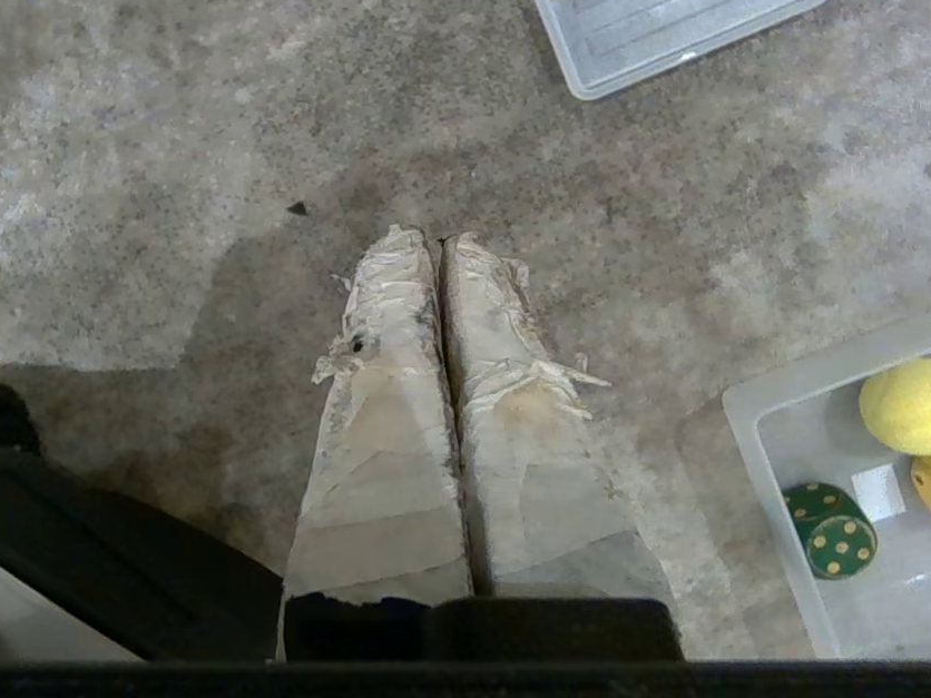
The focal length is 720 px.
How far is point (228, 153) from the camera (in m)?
0.52
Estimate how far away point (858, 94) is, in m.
0.48
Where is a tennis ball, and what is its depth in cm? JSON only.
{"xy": [921, 410], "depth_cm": 46.1}
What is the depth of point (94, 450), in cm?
55.7
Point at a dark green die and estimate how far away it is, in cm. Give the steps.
Location: (832, 527)
Endpoints: (801, 540), (863, 515)
Span in the image = √((863 − 801)² + (540 − 515)²) = 67 px
Real span ≈ 4.4 cm
Depth = focal length × real span / span in the image = 720 × 4.4 / 67 = 47.3 cm
